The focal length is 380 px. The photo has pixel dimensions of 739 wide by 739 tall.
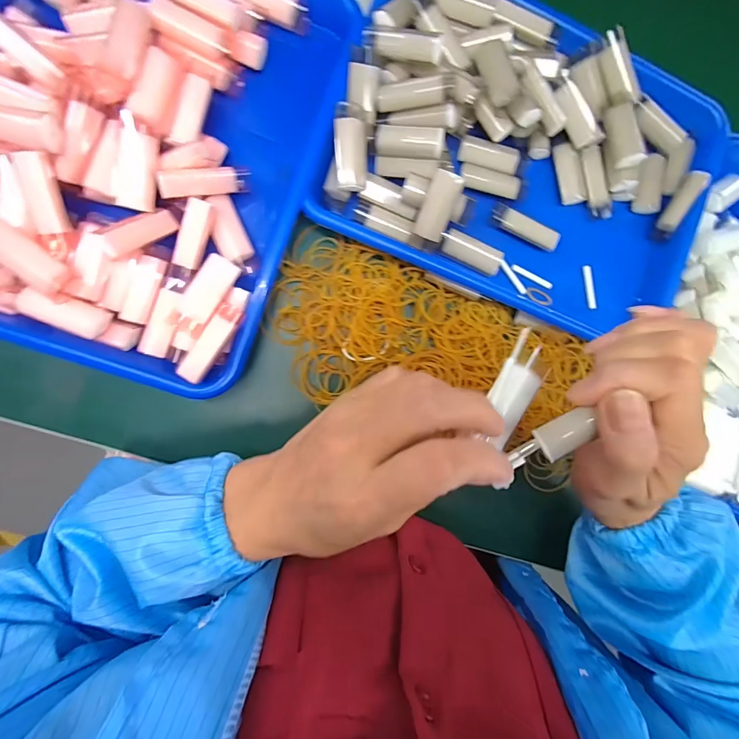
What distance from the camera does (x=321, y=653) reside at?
184 mm

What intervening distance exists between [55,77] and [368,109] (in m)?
0.205

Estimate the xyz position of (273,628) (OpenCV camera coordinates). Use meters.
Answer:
(-0.045, 0.125, 0.196)

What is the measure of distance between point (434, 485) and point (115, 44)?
34.7 cm

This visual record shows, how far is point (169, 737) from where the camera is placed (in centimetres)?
14.8

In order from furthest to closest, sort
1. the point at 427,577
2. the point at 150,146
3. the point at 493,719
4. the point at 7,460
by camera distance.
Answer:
the point at 7,460 → the point at 150,146 → the point at 427,577 → the point at 493,719

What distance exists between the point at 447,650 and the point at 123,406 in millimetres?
282

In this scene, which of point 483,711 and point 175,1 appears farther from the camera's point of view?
point 175,1

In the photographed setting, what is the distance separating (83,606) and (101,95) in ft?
1.024

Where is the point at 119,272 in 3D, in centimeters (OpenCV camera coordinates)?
(-17.7, -7.2, 28.2)

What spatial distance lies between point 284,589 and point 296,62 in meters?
0.378

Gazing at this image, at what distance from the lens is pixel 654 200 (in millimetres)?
314

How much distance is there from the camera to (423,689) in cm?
18.3

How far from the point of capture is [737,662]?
0.732 ft

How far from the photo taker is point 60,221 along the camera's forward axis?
265mm

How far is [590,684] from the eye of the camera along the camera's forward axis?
194 millimetres

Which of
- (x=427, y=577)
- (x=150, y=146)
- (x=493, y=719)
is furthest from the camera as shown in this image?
(x=150, y=146)

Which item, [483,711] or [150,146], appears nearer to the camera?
[483,711]

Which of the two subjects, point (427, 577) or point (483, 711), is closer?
point (483, 711)

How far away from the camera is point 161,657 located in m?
0.169

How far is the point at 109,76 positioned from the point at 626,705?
47.6 centimetres

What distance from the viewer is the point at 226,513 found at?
218 millimetres

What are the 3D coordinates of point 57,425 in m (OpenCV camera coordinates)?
(-0.237, 0.040, 0.311)
